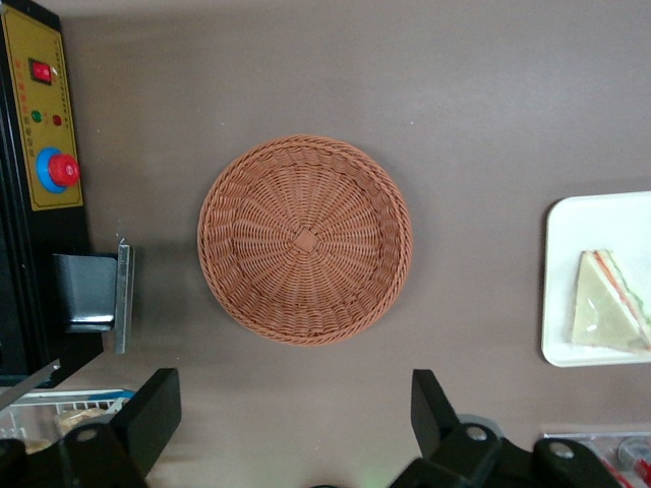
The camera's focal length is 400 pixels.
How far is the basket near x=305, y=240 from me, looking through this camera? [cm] That's 57.7 centimeters.
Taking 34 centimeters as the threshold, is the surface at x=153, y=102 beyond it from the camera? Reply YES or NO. YES
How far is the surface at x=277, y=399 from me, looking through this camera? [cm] About 65.3 centimeters from the camera.
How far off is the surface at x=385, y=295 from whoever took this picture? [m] Around 0.554 meters.
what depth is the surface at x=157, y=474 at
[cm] That's 69.3 centimeters.
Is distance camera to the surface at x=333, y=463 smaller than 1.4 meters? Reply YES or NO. YES
